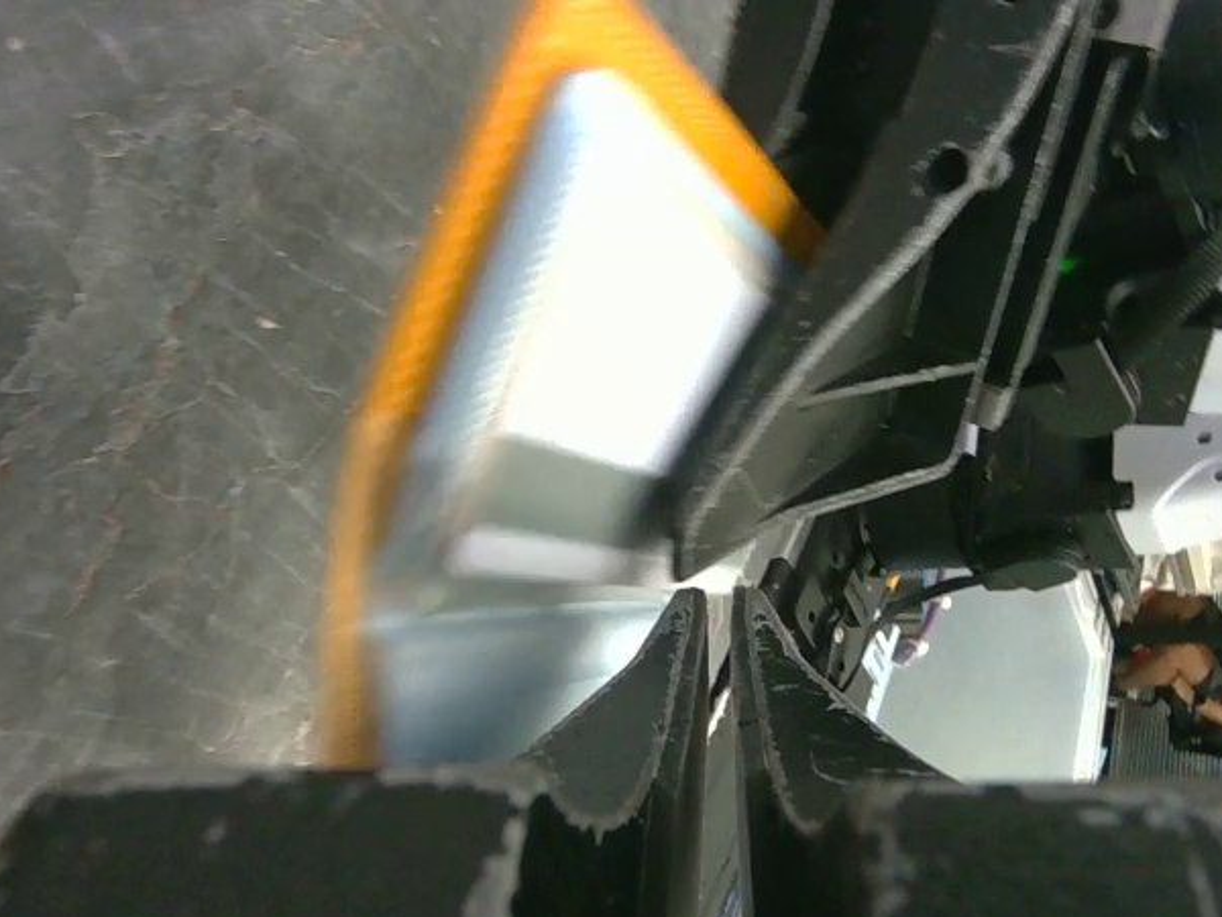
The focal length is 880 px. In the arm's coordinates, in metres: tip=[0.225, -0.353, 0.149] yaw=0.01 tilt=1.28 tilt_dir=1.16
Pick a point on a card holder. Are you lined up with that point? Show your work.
Card holder: at (567, 329)
Where the gripper would land if lowered straight down: (293, 623)
Offset right in the picture: about -0.044 m (measured parallel to the ground, though from here the point appears right of the landing spot)
Offset up in the picture: about 0.033 m
Picture right, in the arm's axes = (cos(yaw), sin(yaw)) = (cos(0.01), sin(0.01)) = (1.000, 0.010)
Picture up, in the arm's axes = (-sin(yaw), cos(yaw)) = (-0.010, 1.000)
Move = offset right * picture right + offset up * picture up = -0.044 * (1.000, 0.010) + 0.033 * (-0.010, 1.000) = (-0.044, 0.033) m
Target = tip + move = (0.225, -0.353) + (-0.044, 0.033) = (0.181, -0.320) m
Distance to move = sqrt((-0.044)^2 + 0.033^2) = 0.055 m
Lined up (within 0.02 m)? 0.055 >= 0.02, so no
